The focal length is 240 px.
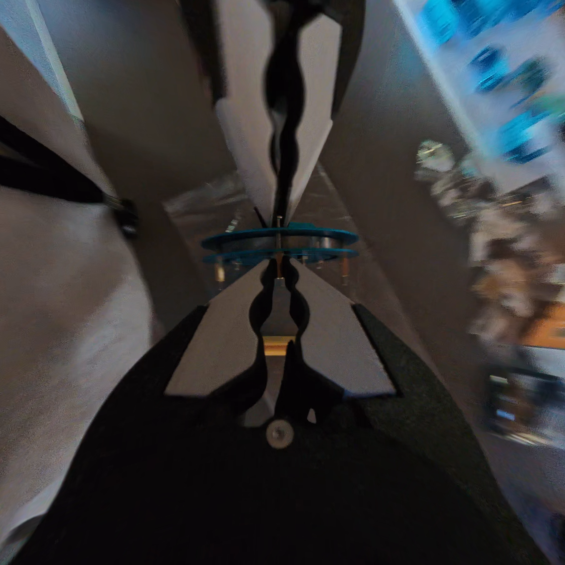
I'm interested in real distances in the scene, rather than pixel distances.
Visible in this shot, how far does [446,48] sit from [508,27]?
0.129 m

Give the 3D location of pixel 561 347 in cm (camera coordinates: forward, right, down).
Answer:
(24.5, 28.8, 6.7)

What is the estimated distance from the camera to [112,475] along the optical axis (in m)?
0.048

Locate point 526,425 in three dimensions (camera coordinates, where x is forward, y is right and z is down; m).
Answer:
(0.245, 0.252, 0.148)

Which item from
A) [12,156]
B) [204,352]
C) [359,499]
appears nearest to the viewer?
[359,499]

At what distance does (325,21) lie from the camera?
112 millimetres

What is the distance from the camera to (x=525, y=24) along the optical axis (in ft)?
1.194

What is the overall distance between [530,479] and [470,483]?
354 mm

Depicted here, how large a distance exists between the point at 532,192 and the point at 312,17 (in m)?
0.382

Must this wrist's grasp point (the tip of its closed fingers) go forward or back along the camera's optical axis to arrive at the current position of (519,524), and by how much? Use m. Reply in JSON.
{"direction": "back", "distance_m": 0.109}

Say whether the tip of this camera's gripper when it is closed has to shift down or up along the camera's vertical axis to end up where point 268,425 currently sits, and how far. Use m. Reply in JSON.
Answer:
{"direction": "down", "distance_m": 0.048}

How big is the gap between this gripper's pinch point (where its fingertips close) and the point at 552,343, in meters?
0.319

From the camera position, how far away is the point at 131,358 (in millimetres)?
190

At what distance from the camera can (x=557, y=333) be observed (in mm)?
260

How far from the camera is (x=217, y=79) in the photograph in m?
0.101

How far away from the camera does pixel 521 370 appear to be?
25.8 cm

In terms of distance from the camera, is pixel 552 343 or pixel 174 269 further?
pixel 552 343

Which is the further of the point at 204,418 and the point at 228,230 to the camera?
the point at 228,230

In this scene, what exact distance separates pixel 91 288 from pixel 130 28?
295mm

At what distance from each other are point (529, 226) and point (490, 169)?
91 millimetres

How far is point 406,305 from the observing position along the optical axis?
0.266 metres

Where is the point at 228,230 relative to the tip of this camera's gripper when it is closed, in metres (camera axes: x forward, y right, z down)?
(0.095, -0.056, -0.039)

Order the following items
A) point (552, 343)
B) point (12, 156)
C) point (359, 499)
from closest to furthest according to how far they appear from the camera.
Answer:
1. point (359, 499)
2. point (12, 156)
3. point (552, 343)

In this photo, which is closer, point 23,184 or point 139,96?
point 23,184

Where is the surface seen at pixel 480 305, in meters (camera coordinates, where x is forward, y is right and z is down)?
(0.281, 0.234, 0.027)

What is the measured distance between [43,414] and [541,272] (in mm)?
492

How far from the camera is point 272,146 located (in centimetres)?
12.2
